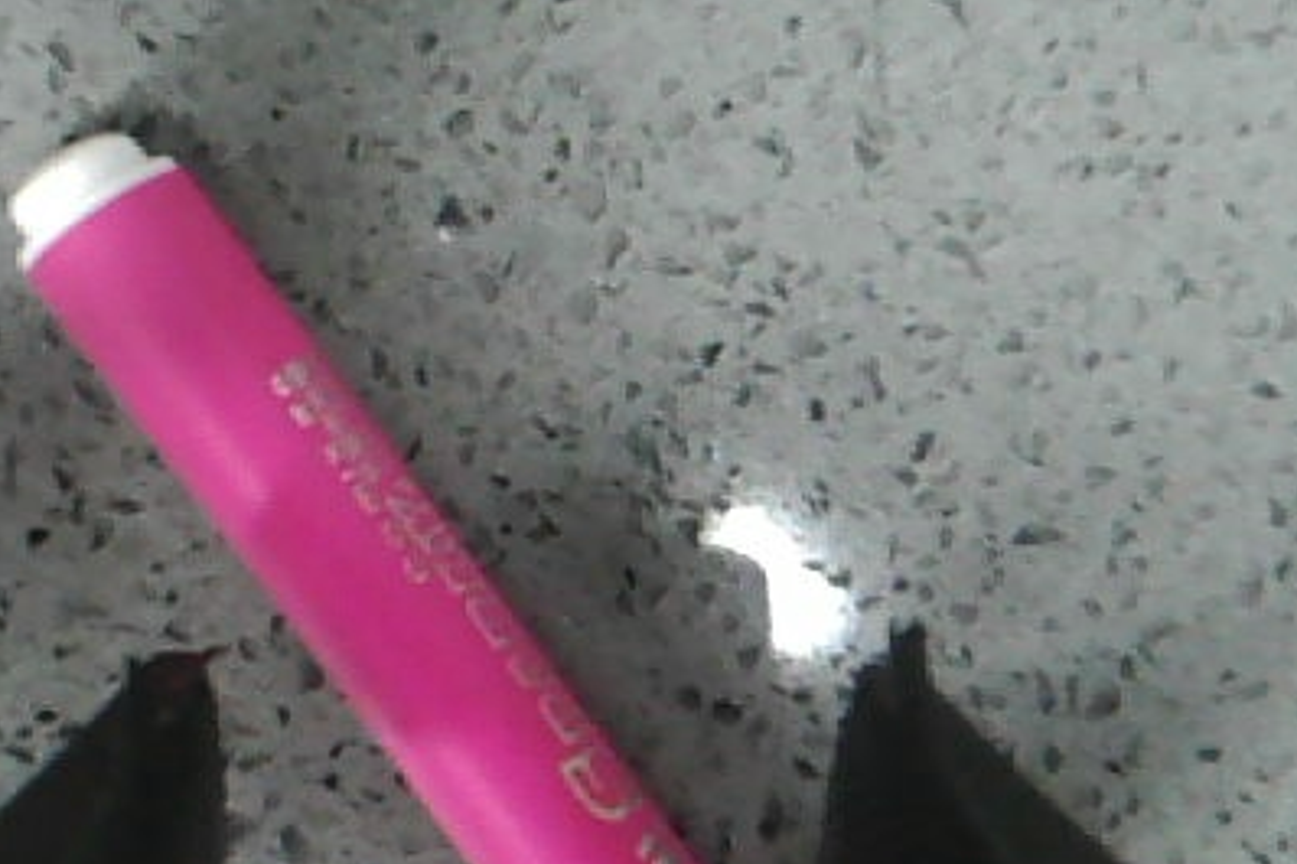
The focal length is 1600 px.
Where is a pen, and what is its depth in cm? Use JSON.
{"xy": [151, 282], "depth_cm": 12.7}
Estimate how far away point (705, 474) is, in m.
0.144
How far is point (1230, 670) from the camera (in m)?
0.147
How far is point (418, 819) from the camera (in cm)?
14.2
